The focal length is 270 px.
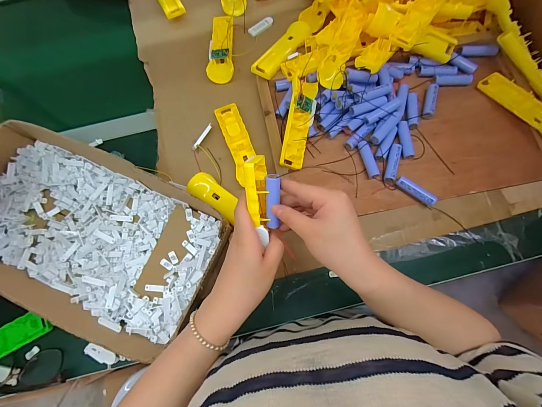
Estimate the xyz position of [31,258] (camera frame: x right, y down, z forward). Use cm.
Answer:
(-40.0, 9.2, 45.5)

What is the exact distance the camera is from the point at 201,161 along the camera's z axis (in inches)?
20.14

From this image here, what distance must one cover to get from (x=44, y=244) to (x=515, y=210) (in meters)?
0.794

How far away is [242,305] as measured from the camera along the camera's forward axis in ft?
0.996

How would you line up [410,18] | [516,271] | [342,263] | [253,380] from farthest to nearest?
[516,271]
[410,18]
[342,263]
[253,380]

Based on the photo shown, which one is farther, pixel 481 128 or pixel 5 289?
pixel 481 128

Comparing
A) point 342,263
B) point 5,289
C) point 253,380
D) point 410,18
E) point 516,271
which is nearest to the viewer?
point 253,380

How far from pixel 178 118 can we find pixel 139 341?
390mm

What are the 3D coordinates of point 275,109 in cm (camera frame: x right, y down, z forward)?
(0.8, -17.0, 49.4)

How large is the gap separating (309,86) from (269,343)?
404 mm

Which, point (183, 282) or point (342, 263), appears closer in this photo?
point (342, 263)

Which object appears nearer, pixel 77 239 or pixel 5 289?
pixel 5 289

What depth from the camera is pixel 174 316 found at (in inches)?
16.12

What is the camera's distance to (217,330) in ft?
0.983

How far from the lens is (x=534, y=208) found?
0.451m

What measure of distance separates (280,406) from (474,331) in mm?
245

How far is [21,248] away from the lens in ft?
1.502

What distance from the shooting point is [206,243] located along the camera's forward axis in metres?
0.433

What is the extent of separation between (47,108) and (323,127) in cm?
94.1

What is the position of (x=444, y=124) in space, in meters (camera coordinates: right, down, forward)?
(0.306, -0.139, 0.481)

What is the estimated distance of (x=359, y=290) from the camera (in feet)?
0.950

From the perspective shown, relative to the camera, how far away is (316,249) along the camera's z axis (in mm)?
293

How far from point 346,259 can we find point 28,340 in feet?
1.658
